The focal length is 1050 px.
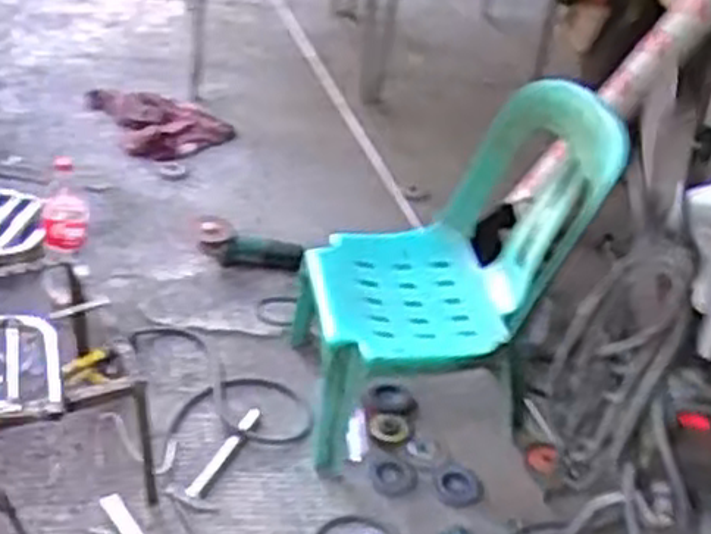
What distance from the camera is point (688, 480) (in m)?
1.547

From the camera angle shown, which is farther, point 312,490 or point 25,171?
point 25,171

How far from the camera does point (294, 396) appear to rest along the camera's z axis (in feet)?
6.826

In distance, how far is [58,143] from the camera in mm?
2800

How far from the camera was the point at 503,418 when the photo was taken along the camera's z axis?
2097 millimetres

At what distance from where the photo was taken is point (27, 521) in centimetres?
175.8

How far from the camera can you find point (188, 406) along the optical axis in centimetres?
202.0

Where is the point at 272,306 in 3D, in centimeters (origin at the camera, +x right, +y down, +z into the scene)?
(-18.1, 8.7, 228.1)

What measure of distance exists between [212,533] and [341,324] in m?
0.444

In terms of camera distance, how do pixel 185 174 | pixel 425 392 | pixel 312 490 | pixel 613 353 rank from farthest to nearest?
pixel 185 174
pixel 425 392
pixel 312 490
pixel 613 353

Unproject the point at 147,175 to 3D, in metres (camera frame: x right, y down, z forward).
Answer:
(-0.544, -0.238, 2.729)

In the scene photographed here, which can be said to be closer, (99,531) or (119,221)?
(99,531)

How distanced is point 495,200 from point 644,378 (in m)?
0.899

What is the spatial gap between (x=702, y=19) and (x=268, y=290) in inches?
41.94

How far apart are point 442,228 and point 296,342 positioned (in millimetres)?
408

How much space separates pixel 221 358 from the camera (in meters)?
2.155

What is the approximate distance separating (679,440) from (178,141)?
5.341 feet

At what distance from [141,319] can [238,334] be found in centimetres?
20.7

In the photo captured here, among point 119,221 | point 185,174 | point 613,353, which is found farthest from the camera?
point 185,174

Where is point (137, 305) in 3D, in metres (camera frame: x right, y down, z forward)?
(-0.469, 0.082, 2.239)

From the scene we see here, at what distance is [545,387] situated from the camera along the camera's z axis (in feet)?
6.628

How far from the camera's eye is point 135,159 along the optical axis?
273.9 cm

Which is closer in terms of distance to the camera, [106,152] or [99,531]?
[99,531]
